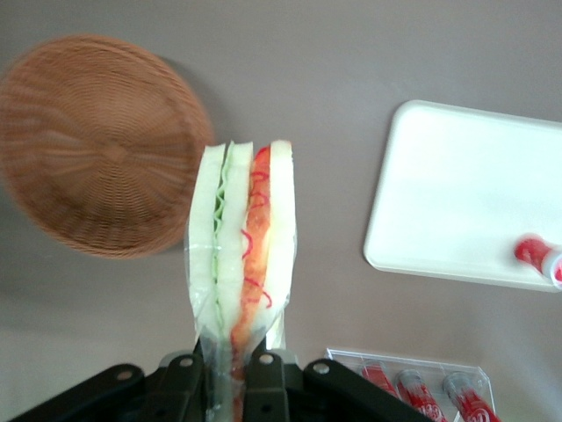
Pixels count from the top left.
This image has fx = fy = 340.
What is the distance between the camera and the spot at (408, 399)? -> Its depth is about 60 centimetres.
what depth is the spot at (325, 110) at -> The depth is 50 centimetres.
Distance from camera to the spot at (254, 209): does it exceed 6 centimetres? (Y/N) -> Y
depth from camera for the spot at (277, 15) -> The camera is 46 centimetres from the spot at (277, 15).
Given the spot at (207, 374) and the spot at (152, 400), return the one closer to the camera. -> The nearer one is the spot at (152, 400).
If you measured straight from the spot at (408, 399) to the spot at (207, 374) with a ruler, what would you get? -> That's roughly 60 centimetres.
